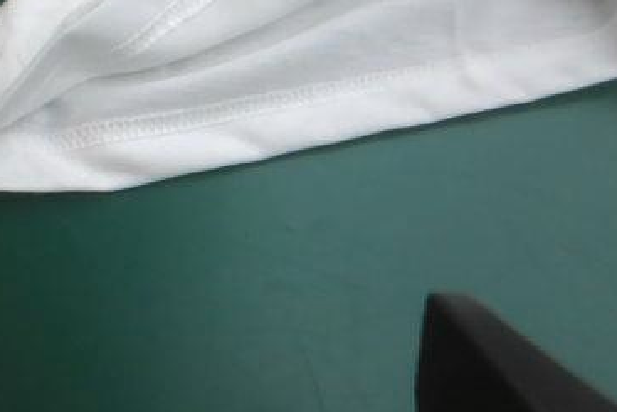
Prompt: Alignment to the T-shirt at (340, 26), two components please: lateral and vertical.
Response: Slide 4.2 centimeters right and 1.5 centimeters up.

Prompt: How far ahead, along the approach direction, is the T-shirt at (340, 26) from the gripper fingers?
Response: Close to 14.0 centimeters.

